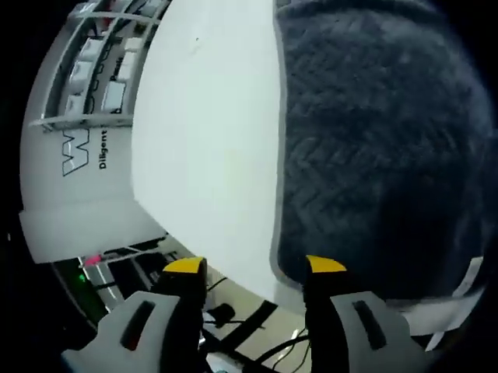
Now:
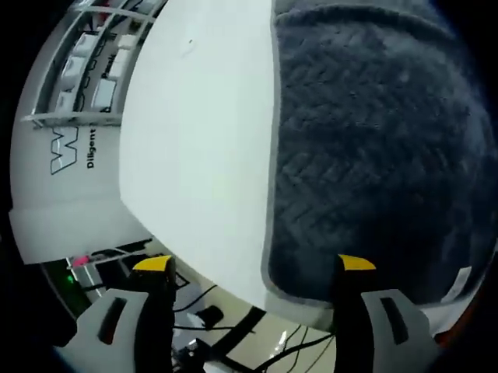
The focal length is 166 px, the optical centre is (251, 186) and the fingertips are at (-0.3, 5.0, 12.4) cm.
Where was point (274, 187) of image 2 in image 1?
[283, 173]
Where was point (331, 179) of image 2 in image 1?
[339, 162]
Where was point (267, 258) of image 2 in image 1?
[276, 246]
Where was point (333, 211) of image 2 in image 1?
[341, 194]
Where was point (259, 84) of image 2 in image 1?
[265, 75]
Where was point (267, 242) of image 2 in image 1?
[276, 230]
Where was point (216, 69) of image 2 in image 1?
[223, 64]
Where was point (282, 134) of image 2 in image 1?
[289, 121]
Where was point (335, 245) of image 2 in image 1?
[344, 230]
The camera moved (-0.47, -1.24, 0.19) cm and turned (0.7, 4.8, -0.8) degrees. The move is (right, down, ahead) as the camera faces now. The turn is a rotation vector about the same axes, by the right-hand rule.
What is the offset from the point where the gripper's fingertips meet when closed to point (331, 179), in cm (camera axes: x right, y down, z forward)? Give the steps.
Match in image 1: (339, 162)
Lens distortion: too large to triangulate
Depth: about 13.4 cm
Right of the camera: about 7.1 cm
Down from the camera: about -0.6 cm
Offset = (right, down, depth) - fingertips = (7.1, -0.6, 13.4) - (-0.3, 5.0, 12.4) = (7.4, -5.6, 1.0) cm
Between the fingers? no
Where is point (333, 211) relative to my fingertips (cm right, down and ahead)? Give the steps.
Match in image 1: (341, 194)
Lens distortion: too large to triangulate
Depth: about 13.6 cm
Right of the camera: about 7.4 cm
Down from the camera: about 2.3 cm
Offset = (right, down, depth) - fingertips = (7.4, 2.3, 13.6) - (-0.3, 5.0, 12.4) = (7.7, -2.7, 1.2) cm
Between the fingers? no
